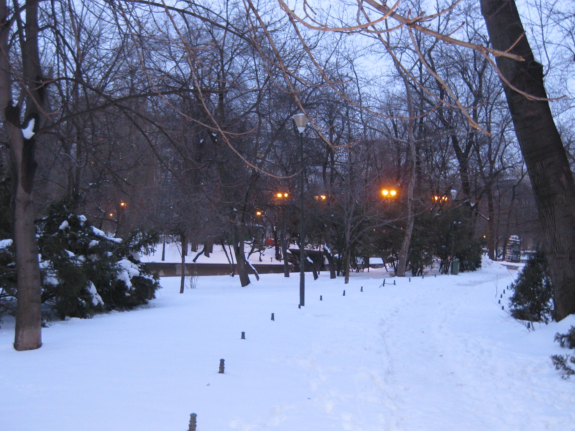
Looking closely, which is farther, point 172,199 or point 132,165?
point 172,199

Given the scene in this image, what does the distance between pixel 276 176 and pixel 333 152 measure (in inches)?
891

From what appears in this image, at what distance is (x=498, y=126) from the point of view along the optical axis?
113 feet

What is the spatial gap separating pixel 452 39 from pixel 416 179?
113ft

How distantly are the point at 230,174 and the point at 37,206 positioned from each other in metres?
8.78

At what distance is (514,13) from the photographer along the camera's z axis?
29.4 feet

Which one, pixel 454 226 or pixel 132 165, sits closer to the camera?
pixel 132 165

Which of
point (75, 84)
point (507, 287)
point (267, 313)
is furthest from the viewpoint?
point (507, 287)

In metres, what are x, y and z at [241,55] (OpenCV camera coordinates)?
(-1.49, -5.22, 15.88)

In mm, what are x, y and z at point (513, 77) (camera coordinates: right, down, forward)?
(3948, -2405, 8457)

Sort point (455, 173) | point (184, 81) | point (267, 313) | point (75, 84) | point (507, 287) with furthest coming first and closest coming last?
point (455, 173), point (507, 287), point (267, 313), point (75, 84), point (184, 81)

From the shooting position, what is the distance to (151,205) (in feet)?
74.9

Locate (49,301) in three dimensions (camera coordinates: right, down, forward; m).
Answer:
(-4.84, 1.75, 9.85)

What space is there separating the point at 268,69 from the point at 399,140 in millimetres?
19106

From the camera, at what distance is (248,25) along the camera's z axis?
13.9 ft

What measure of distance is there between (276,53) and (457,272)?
30.0 m

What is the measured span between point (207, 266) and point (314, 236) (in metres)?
13.7

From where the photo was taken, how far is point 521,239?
2328 centimetres

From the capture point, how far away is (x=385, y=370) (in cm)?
681

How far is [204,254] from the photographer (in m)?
44.3

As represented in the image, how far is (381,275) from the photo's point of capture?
99.9 feet

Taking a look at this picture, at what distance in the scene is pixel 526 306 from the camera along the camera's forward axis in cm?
1015

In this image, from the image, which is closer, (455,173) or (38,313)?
(38,313)
